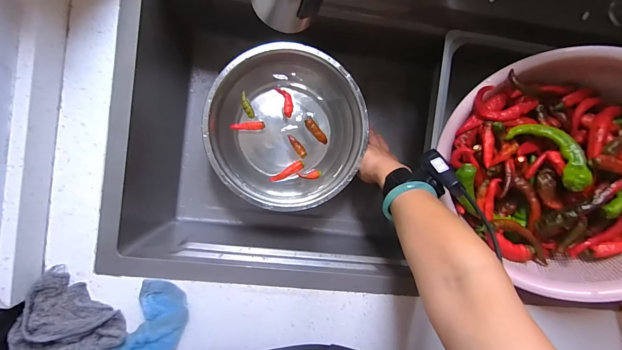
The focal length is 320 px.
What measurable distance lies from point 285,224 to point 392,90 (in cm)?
33.2

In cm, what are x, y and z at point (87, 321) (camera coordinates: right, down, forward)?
(-24.8, 16.3, 35.6)

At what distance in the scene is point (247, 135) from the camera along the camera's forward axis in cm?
58.4

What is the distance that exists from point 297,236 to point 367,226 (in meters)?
0.134

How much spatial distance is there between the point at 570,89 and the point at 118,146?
60.1 cm

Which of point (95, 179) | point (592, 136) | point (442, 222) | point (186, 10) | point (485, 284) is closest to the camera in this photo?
point (485, 284)

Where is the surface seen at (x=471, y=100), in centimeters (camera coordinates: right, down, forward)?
(22.7, -10.4, 45.3)

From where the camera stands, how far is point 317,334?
0.416 m

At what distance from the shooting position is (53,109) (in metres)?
0.359

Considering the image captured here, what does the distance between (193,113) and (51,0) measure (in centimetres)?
25.0

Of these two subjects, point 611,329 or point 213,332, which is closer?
point 213,332

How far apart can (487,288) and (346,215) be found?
0.370 metres

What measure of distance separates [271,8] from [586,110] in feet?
1.530

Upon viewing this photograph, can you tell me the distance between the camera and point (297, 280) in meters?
0.411

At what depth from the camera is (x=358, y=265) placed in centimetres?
44.8

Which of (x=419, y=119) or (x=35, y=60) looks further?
(x=419, y=119)

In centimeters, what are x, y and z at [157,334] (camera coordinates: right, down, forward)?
(-17.8, 18.6, 37.4)

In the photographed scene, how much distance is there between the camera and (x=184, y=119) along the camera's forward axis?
565 mm

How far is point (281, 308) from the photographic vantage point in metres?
0.410

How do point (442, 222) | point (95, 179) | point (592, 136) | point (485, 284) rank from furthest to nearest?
point (592, 136) > point (95, 179) > point (442, 222) > point (485, 284)

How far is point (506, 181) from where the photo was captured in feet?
1.505

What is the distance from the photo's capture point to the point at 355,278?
0.426 meters

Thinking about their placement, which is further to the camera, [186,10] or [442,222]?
[186,10]
